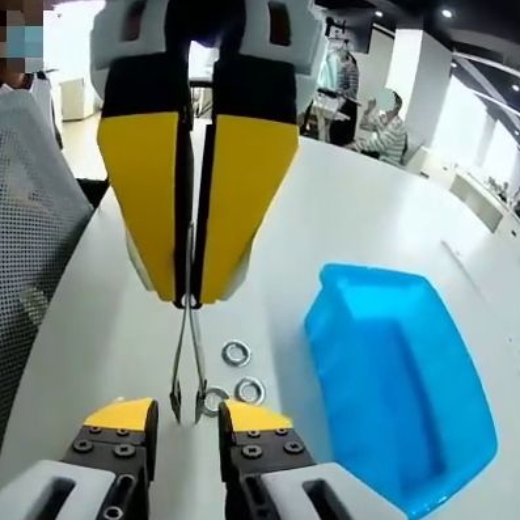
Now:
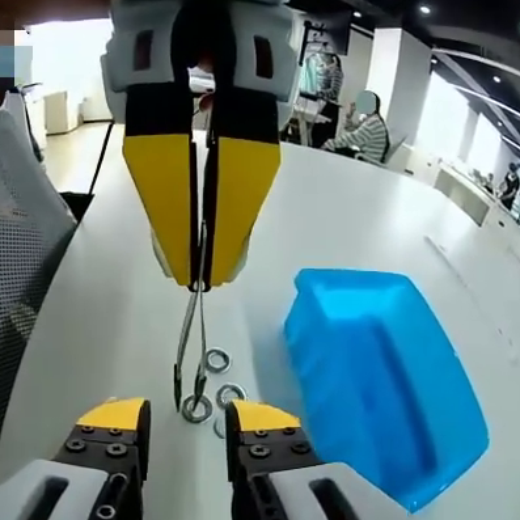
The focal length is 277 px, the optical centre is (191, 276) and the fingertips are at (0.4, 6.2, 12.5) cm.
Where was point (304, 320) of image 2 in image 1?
[326, 317]
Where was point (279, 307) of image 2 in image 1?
[302, 301]
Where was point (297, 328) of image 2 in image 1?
[318, 324]
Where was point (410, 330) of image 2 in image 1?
[428, 333]
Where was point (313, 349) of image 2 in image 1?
[334, 347]
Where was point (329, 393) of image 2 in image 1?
[349, 394]
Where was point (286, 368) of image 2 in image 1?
[306, 365]
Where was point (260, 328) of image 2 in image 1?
[282, 321]
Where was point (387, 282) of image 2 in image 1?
[407, 282]
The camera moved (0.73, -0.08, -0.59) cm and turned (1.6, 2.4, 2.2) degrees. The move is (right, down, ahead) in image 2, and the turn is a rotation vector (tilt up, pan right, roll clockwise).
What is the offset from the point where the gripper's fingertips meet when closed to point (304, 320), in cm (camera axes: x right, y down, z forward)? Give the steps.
Match in image 1: (326, 317)
Lens distortion: too large to triangulate
Estimated depth ≈ 16.8 cm
Right of the camera ≈ 7.3 cm
Down from the camera ≈ 2.8 cm
From the fingertips = (right, down, depth) - fingertips = (7.3, 2.8, 16.8) - (0.4, 6.2, 12.5) = (6.9, -3.4, 4.3) cm
Between the fingers? no
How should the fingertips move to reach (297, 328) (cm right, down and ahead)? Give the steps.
Match in image 1: (318, 324)
Lens distortion: too large to triangulate
Estimated depth ≈ 17.7 cm
Right of the camera ≈ 7.2 cm
Down from the camera ≈ 3.5 cm
From the fingertips = (right, down, depth) - fingertips = (7.2, 3.5, 17.7) - (0.4, 6.2, 12.5) = (6.8, -2.7, 5.2) cm
Between the fingers? no
